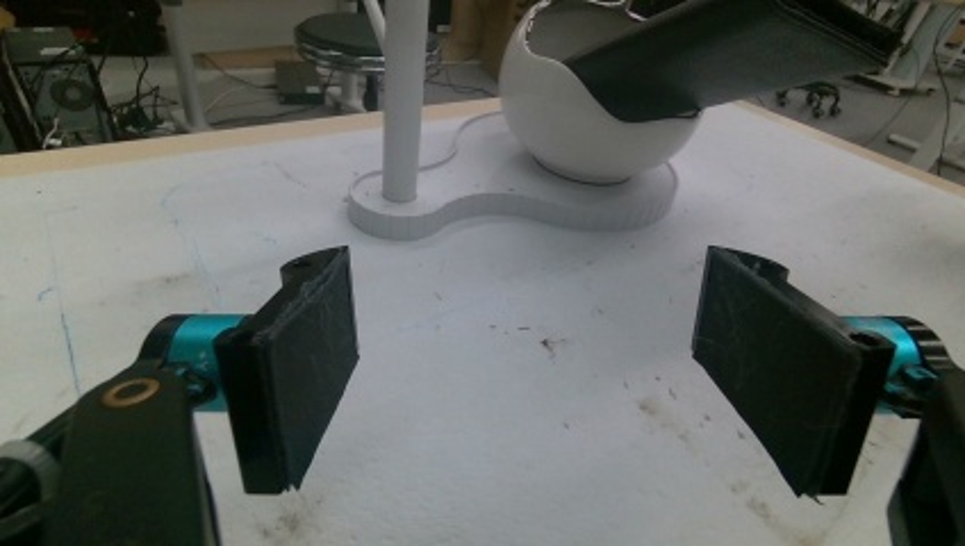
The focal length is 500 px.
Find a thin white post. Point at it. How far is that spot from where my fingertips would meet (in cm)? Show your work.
Where the fingertips would meet: pixel (524, 305), depth ~ 11.4 cm
Thin white post: pixel (401, 103), depth ~ 25.5 cm
Forward = object depth - fingertip depth = 25.5 - 11.4 = 14.1 cm
Right of the fingertips ~ -5.2 cm
Down from the fingertips ~ -9.5 cm
Total distance = sqrt(forward**2 + right**2 + down**2) = sqrt(14.1**2 + (-5.2)**2 + (-9.5)**2) = 17.8 cm
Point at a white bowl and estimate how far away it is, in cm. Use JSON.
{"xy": [590, 112], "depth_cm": 28.5}
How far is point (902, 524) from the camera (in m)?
0.07
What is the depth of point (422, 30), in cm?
23.8
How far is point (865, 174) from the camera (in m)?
0.48
